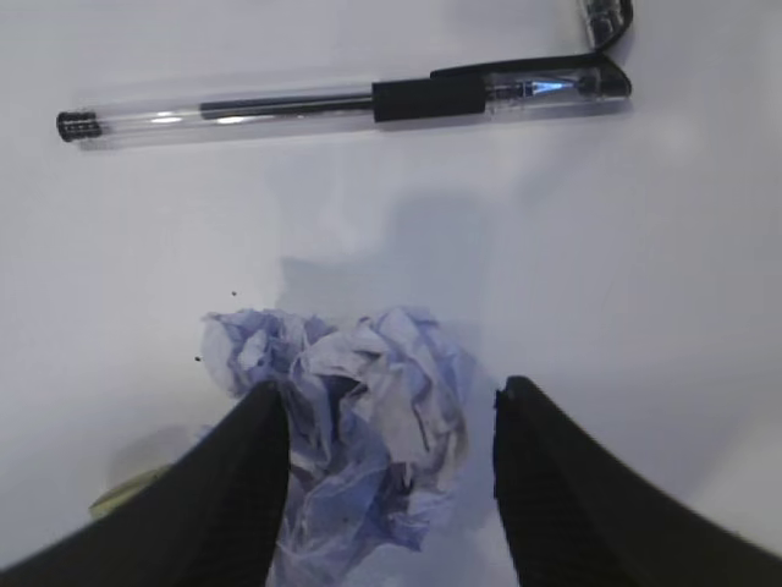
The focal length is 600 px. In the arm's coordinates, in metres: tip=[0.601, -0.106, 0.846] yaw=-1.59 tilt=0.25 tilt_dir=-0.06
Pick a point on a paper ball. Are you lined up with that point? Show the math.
Paper ball: pixel (354, 428)
Spot straight below the gripper: (388, 396)
Error right in the picture ≈ -0.008 m
Error up in the picture ≈ -0.013 m
Picture right, in the arm's axes = (cos(yaw), sin(yaw)) = (cos(-1.59), sin(-1.59)) = (-0.019, -1.000)
Picture up, in the arm's axes = (-sin(yaw), cos(yaw)) = (1.000, -0.019)
Move = error right · picture right + error up · picture up = -0.008 · (-0.019, -1.000) + (-0.013) · (1.000, -0.019) = (-0.013, 0.008) m
Goal = tip + move = (0.601, -0.106) + (-0.013, 0.008) = (0.588, -0.098) m
Distance to move = √((-0.013)² + 0.008²) = 0.015 m
Lined up (within 0.02 m)? 0.015 < 0.02, so yes
